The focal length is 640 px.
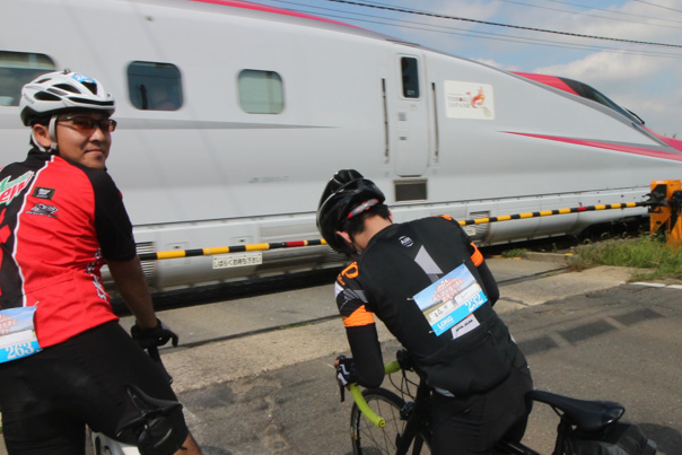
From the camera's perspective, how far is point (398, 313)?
201 cm

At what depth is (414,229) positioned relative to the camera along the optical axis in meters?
2.13

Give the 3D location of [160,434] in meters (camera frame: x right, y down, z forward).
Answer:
(-0.52, 0.61, 1.93)

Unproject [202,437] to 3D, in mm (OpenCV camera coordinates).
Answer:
(-844, 1309, 4036)

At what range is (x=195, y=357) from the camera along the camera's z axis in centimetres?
562

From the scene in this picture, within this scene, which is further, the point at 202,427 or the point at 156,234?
the point at 156,234

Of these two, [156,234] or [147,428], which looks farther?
[156,234]

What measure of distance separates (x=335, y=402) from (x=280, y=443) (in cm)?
62

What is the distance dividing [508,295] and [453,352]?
5.62m

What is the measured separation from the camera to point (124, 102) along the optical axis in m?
7.03

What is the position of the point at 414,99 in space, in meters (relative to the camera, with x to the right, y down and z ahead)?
(1.06, -1.77, 8.93)

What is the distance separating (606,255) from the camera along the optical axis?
9.02 meters

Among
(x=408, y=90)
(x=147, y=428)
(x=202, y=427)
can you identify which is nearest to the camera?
(x=147, y=428)

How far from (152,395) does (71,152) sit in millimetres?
880

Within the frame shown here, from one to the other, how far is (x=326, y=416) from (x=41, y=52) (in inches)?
186

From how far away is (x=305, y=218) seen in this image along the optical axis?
8.13m

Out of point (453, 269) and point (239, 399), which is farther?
point (239, 399)

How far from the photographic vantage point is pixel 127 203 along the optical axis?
7161 millimetres

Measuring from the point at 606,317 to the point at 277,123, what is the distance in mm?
4358

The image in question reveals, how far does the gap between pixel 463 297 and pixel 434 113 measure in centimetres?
733

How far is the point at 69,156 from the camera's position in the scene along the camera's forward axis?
2312mm

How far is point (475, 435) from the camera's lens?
1.99 m

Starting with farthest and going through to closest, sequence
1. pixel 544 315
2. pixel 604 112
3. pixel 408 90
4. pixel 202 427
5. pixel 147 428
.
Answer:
1. pixel 604 112
2. pixel 408 90
3. pixel 544 315
4. pixel 202 427
5. pixel 147 428
